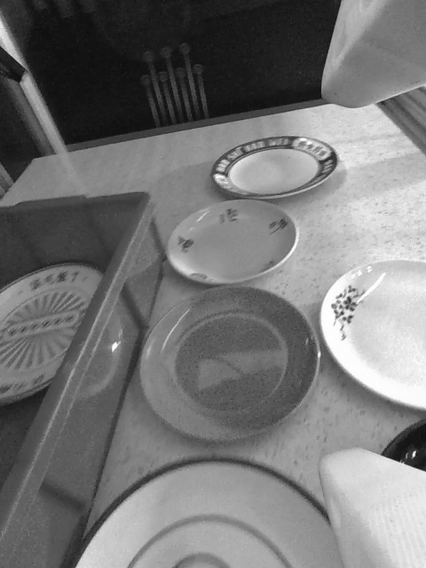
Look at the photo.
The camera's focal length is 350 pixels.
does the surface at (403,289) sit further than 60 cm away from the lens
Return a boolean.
false
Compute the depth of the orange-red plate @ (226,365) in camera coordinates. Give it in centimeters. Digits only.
29.8
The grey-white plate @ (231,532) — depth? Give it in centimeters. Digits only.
21.1
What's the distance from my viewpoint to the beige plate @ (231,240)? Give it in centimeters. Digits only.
41.8
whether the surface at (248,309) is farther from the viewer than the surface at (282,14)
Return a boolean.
false
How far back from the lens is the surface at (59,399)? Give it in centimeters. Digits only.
19.2
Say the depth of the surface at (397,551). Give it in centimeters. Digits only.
6.1
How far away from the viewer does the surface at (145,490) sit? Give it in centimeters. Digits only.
22.6
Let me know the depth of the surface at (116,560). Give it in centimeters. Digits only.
20.8
